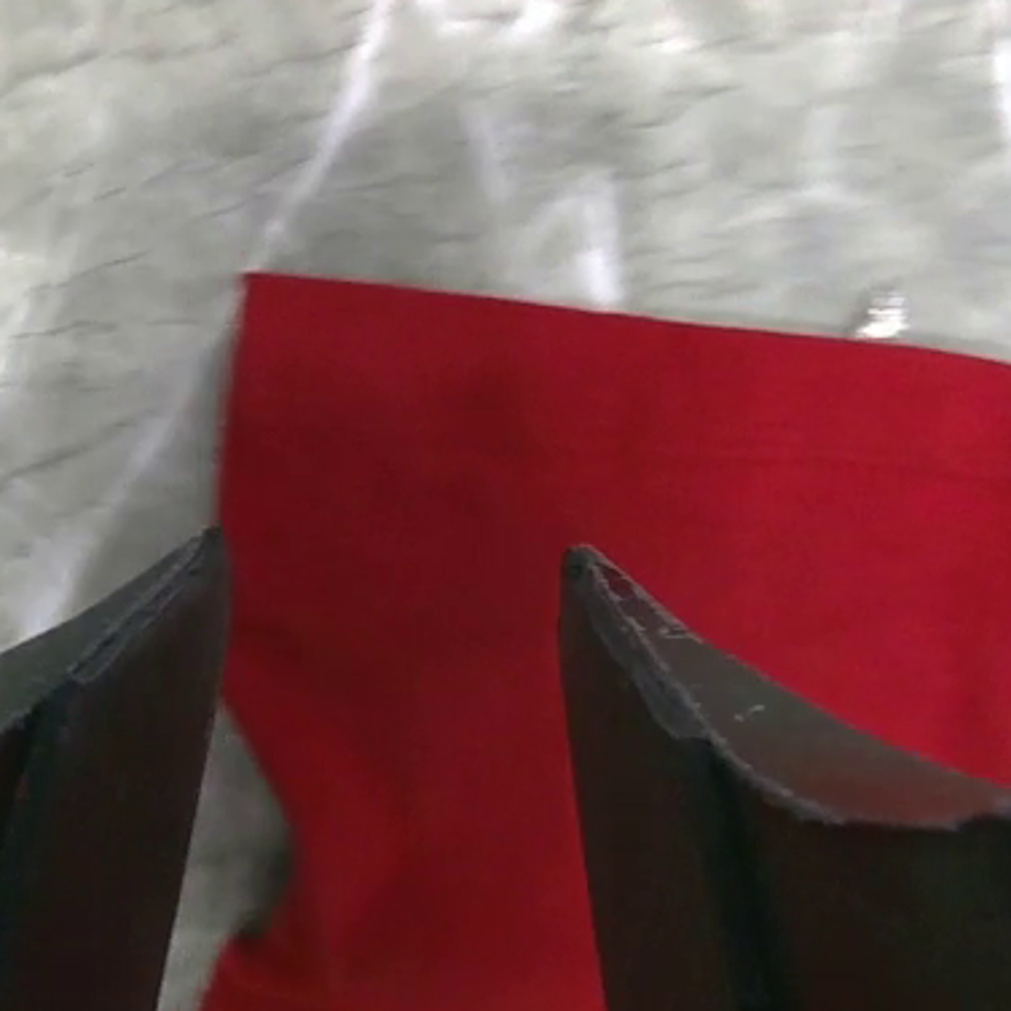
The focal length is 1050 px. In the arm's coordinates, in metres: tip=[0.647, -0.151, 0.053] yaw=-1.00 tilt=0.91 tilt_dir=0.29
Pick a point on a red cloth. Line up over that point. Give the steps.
Red cloth: at (886, 521)
Where the gripper would land: (346, 544)
Error right in the image ≈ 0.107 m
Error up in the image ≈ 0.002 m
Image right, in the arm's axes = (cos(yaw), sin(yaw)) = (cos(-1.00), sin(-1.00)) = (0.540, -0.841)
Image up, in the arm's axes = (-sin(yaw), cos(yaw)) = (0.841, 0.540)
Move = error right × image right + error up × image up = 0.107 × (0.540, -0.841) + 0.002 × (0.841, 0.540) = (0.059, -0.089) m
Target = tip + move = (0.647, -0.151) + (0.059, -0.089) = (0.706, -0.240) m
Length of the move = √(0.059² + (-0.089)²) = 0.107 m
Already lined up (within 0.02 m)? 0.107 ≥ 0.02, so no
